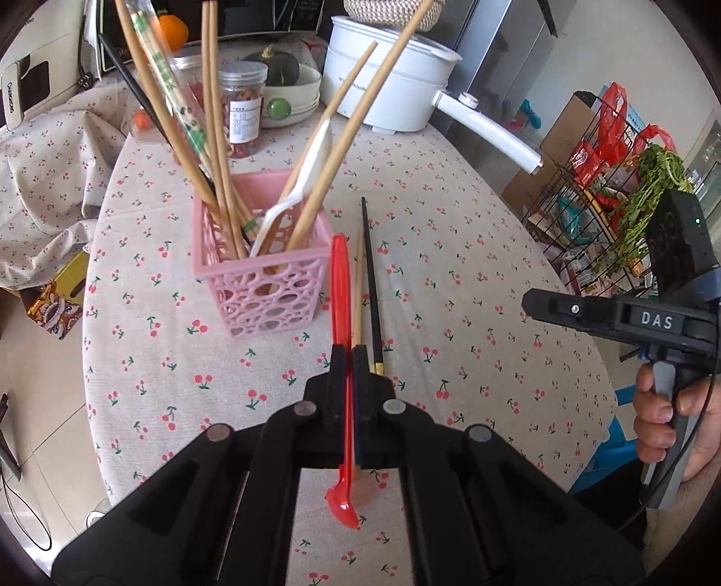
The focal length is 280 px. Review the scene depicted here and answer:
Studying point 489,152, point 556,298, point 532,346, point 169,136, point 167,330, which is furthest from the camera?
point 489,152

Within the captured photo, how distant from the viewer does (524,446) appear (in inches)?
7.71

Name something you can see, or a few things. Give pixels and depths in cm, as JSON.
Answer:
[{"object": "tablecloth", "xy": [473, 252], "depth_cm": 32.3}, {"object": "pink basket", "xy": [261, 288], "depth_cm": 15.7}, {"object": "white spoon", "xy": [299, 180], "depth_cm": 14.4}]

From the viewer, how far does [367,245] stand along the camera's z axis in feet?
0.922

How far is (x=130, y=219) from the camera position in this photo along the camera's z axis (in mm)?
226

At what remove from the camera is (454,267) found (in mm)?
300

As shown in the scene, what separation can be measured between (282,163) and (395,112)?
0.701ft

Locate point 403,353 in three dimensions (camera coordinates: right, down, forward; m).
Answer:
(0.048, 0.060, 0.230)

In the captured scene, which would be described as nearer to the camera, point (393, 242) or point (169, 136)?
point (169, 136)

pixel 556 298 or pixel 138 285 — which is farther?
pixel 138 285

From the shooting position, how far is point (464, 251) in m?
0.319

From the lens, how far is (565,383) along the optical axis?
0.793ft

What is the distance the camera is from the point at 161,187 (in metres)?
0.258

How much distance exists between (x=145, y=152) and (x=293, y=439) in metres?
0.415

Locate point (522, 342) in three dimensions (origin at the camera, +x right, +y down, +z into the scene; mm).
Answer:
(198, 67, 265)

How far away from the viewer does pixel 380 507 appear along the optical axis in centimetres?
15.5

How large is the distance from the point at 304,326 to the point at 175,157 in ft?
0.904

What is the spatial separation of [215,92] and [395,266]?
8.80 inches
